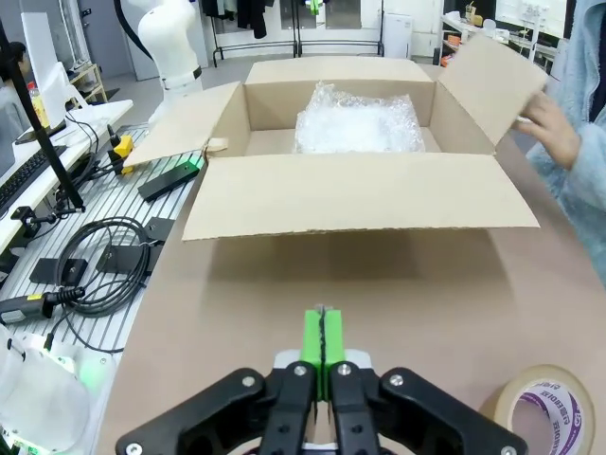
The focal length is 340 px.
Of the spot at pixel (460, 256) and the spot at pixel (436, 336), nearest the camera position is the spot at pixel (436, 336).
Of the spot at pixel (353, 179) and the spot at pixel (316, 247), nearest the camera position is the spot at pixel (353, 179).
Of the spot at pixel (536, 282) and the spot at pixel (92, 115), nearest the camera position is the spot at pixel (536, 282).
